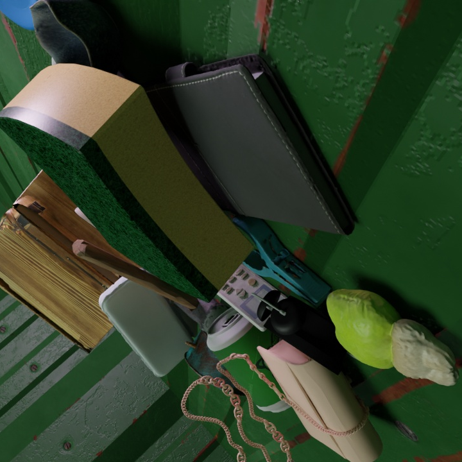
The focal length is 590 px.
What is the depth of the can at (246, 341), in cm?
81.2
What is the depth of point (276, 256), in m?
0.598
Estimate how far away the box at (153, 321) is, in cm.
99.0
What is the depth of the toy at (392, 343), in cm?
50.4
